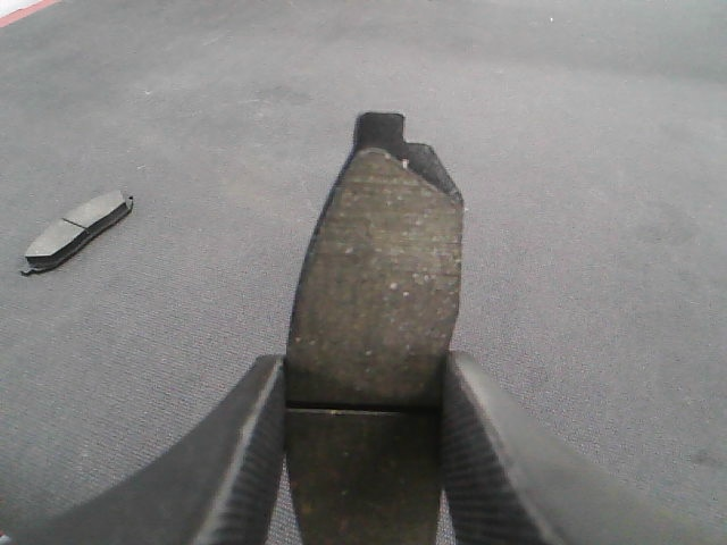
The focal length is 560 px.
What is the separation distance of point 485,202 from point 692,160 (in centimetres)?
22.5

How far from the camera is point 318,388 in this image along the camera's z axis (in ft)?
0.394

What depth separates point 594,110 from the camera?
2.129ft

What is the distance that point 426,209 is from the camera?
117 millimetres

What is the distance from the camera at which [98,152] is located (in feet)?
1.980

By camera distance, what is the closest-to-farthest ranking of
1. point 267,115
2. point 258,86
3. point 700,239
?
point 700,239 < point 267,115 < point 258,86

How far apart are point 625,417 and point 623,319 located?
8.4 centimetres

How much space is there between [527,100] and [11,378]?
1.926 ft

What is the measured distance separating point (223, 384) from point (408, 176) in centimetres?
30.7

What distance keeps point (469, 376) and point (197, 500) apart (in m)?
0.057

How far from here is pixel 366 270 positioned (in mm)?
117

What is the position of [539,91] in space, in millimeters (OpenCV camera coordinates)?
(216, -199, 687)

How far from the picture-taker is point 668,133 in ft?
1.993

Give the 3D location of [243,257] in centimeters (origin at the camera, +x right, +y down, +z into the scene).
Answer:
(-10.1, 0.3, 47.5)

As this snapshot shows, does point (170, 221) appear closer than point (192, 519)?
No

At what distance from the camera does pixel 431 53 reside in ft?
2.547

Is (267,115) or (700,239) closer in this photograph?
(700,239)

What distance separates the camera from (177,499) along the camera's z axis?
70 mm

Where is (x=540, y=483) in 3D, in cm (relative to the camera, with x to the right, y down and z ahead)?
(2.3, 3.0, 7.3)

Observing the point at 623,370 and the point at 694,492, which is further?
the point at 623,370

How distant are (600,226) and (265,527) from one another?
46.2 centimetres

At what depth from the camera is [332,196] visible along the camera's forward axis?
116 millimetres

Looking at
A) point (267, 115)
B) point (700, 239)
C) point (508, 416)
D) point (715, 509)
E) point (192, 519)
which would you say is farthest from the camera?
point (267, 115)
